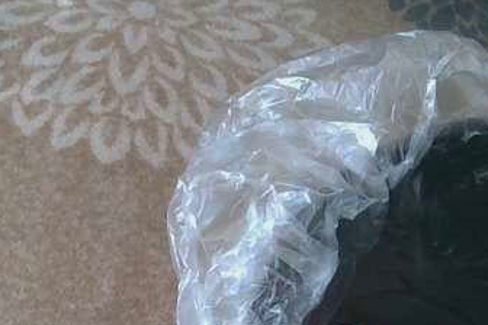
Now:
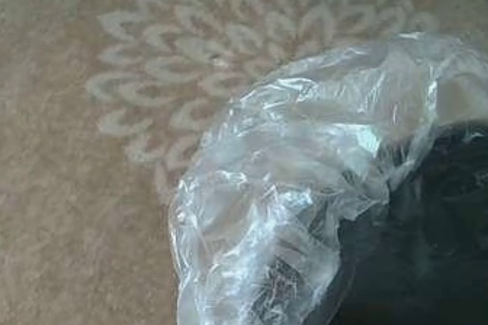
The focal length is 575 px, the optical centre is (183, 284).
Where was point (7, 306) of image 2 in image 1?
out of view
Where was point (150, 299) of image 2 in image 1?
[23, 222]
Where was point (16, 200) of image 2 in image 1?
out of view
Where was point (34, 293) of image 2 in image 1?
out of view
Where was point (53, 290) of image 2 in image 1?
out of view
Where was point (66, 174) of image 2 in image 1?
out of view
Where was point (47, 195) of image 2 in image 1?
out of view
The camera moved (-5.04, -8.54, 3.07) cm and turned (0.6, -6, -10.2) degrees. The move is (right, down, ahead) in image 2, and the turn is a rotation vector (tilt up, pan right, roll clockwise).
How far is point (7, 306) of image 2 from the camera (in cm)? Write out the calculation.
Match in image 1: out of view, so can't triangulate
Estimated depth ≈ 48.6 cm
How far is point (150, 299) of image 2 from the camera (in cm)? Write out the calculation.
Match in image 1: (23, 222)
Lens distortion: small
With the camera's turn undone = (23, 222) rotated by (-0.6, 6, 10.2) degrees = (99, 208)
Parallax in y = 208 - 299 = -91 px
Pixels from centre = 208 - 284 = -76 px
Depth = (focal length · move down - pixels from centre · move ahead) / parallax = (575 · (-8.54) - (-76) · 3.07) / (-91) = (-4910.5 - (-233.32)) / (-91) = -4677.18 / (-91) = 51.4 cm
